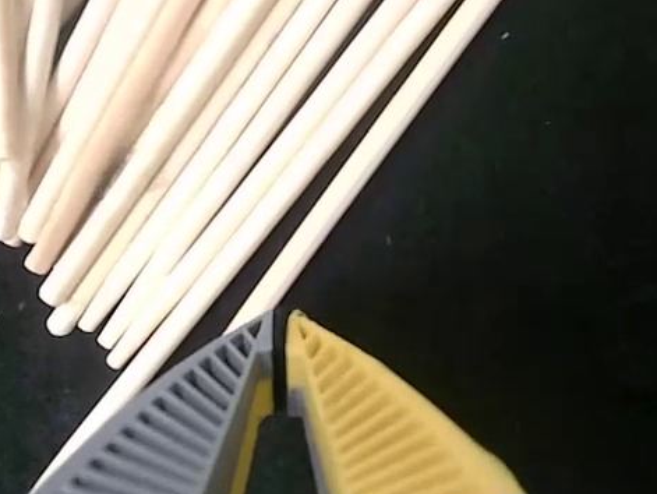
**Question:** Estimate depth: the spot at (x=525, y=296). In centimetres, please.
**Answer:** 13.1 centimetres

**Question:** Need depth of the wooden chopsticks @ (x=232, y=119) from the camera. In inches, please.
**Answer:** 5.3 inches

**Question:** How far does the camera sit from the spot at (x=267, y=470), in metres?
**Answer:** 0.140 metres

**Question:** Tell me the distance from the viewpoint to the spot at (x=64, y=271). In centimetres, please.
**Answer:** 13.8 centimetres

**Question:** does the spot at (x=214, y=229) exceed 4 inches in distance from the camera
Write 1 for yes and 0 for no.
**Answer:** 1

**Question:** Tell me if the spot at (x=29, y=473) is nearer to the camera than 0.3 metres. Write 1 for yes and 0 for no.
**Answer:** 1

